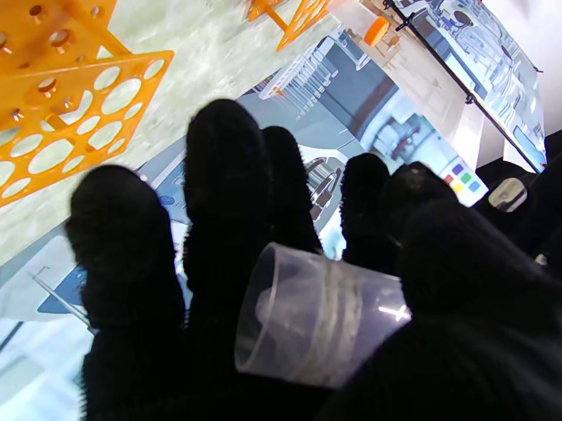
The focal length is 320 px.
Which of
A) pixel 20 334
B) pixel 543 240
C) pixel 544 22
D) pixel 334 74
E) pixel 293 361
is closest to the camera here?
pixel 293 361

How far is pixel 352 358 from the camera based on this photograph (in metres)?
0.088

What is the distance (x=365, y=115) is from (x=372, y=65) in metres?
0.217

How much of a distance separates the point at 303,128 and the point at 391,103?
468 mm

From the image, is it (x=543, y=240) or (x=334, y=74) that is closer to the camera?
(x=543, y=240)

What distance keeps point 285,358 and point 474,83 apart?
2.008m

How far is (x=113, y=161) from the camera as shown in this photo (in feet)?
1.345

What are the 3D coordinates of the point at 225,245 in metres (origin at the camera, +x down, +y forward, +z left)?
(0.010, 0.091, 0.015)

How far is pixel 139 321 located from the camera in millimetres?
90

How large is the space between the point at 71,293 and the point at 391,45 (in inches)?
93.19

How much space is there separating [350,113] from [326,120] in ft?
0.458

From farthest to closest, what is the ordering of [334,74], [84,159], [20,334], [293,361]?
1. [334,74]
2. [20,334]
3. [84,159]
4. [293,361]

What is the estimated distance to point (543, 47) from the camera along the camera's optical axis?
2.766 meters

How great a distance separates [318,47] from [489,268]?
129.3cm

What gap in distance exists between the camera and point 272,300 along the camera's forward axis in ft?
0.288

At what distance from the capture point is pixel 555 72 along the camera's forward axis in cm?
293.0

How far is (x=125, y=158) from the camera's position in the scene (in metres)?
0.432

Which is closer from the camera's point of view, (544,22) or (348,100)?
(348,100)

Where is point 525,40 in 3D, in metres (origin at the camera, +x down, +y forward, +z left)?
(-1.551, 2.757, -2.220)

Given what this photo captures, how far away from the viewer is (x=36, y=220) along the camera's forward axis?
0.366 m

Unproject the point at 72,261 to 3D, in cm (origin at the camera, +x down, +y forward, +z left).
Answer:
(8.3, 54.3, 34.2)

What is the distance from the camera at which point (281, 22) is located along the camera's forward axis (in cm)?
39.6

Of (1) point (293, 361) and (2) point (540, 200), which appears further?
(2) point (540, 200)
